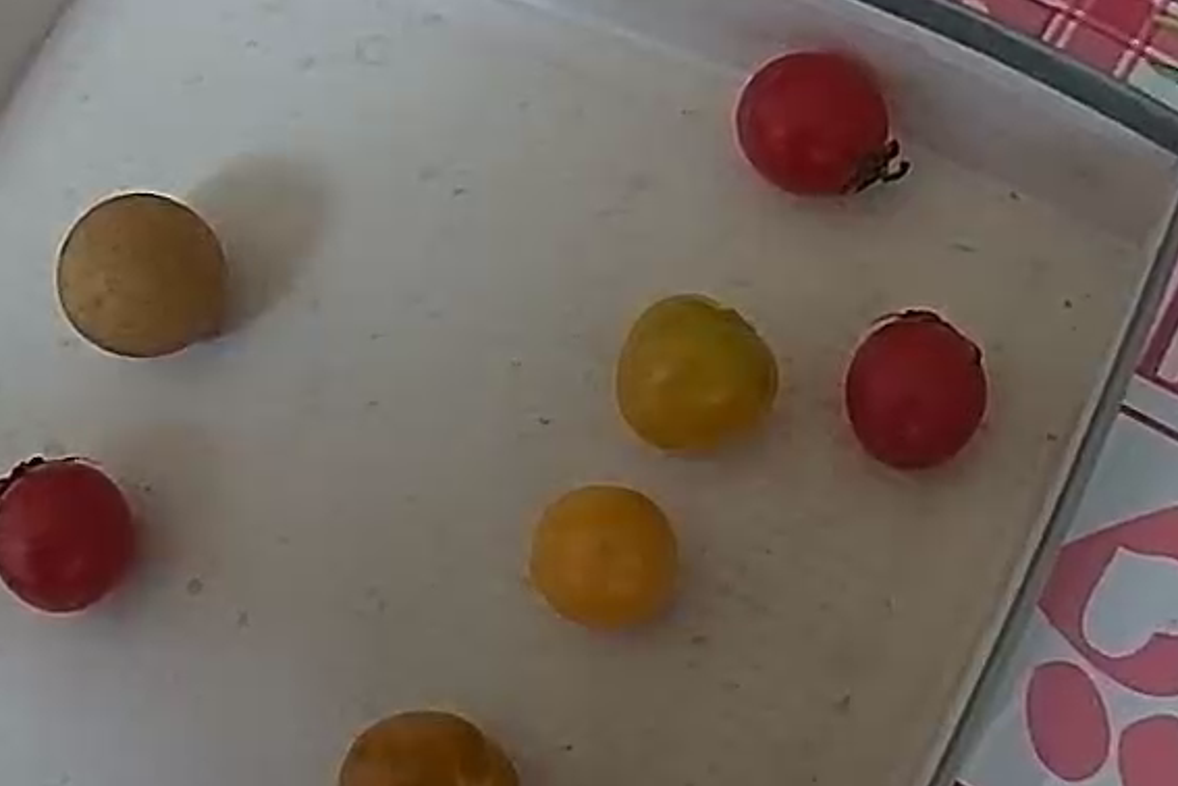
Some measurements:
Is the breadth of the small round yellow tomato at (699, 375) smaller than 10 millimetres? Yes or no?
No.
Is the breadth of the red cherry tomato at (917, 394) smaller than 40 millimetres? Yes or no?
Yes.
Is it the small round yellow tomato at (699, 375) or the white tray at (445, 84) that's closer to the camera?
The small round yellow tomato.
